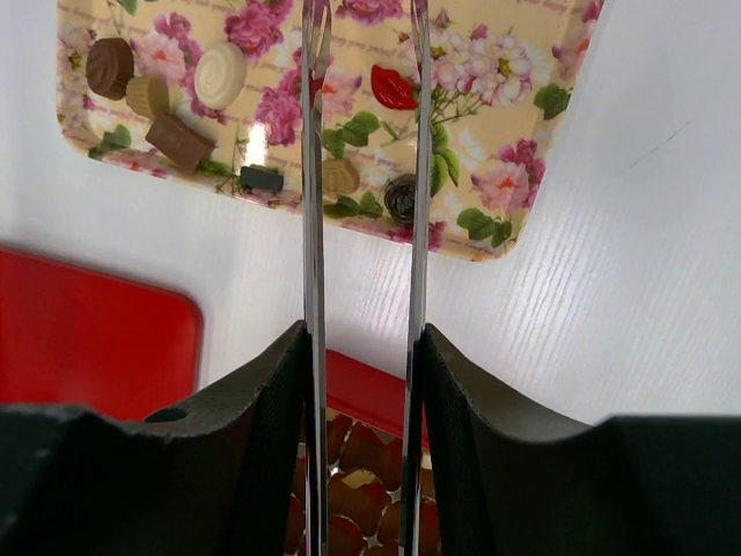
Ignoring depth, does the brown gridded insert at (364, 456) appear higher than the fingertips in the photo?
no

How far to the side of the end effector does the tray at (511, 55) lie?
7.8 centimetres to the right

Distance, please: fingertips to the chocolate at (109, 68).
24.5 centimetres

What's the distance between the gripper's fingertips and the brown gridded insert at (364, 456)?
16.6 centimetres

